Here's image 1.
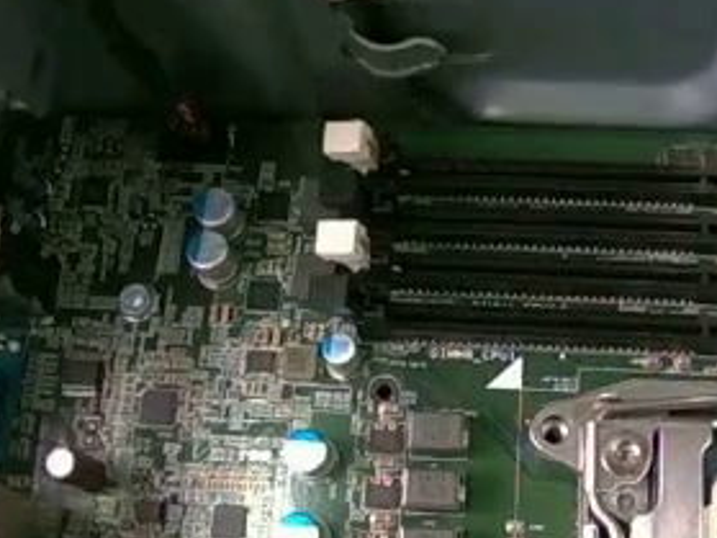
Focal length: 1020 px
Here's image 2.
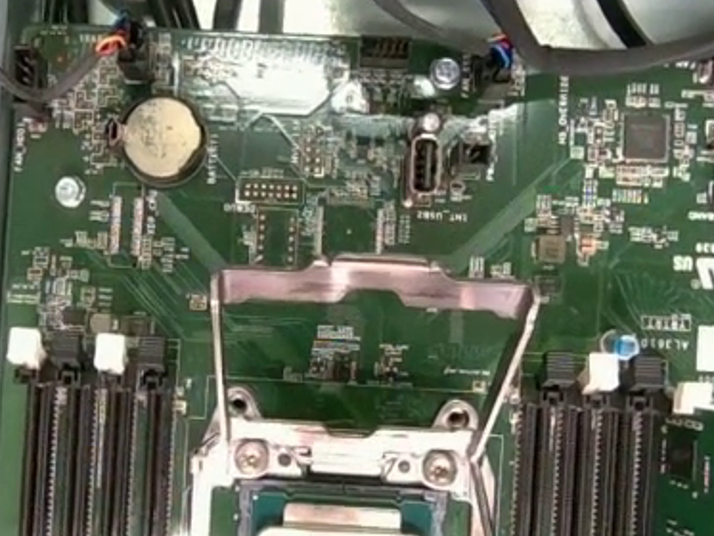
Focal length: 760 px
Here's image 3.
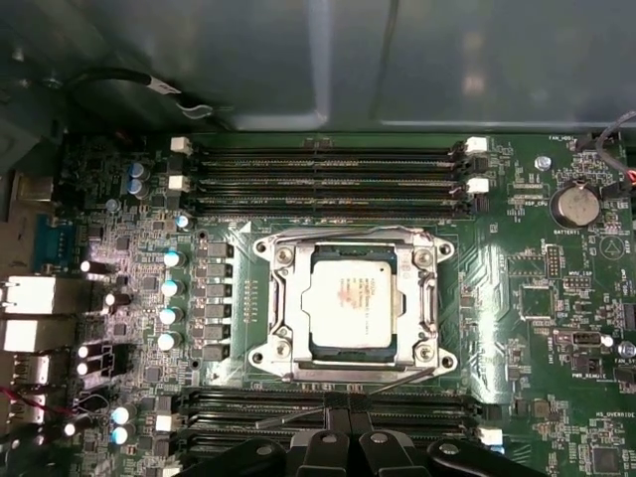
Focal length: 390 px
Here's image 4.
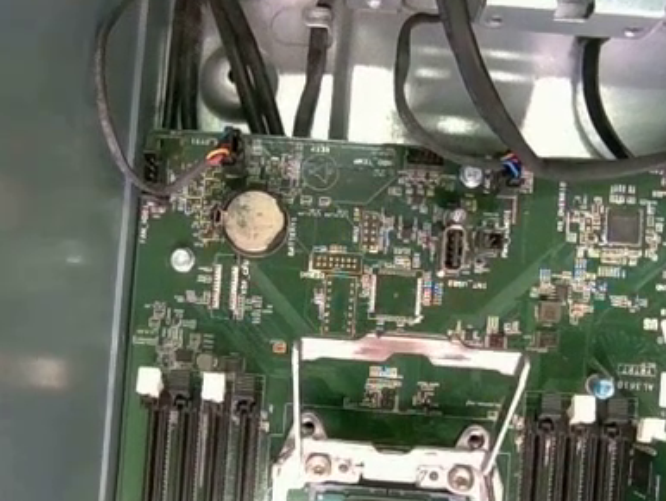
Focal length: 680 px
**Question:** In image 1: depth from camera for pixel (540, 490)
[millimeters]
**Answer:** ~181 millimeters

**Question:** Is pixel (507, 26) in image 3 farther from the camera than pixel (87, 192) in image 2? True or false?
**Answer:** false

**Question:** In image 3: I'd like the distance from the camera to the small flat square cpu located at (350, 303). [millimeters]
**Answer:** ~192 millimeters

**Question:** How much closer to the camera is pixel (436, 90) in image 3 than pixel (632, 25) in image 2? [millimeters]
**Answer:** 35 millimeters

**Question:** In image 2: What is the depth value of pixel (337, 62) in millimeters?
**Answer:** ~199 millimeters

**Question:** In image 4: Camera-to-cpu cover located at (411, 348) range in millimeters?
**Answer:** ~226 millimeters

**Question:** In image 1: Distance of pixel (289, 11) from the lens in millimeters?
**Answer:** ~183 millimeters

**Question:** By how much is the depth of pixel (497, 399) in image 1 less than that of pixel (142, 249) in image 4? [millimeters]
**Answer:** 45 millimeters

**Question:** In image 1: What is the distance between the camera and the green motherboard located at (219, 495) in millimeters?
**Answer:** ~189 millimeters

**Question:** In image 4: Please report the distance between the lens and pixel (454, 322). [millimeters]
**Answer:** ~226 millimeters

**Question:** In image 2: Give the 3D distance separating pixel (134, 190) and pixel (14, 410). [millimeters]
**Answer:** ~64 millimeters

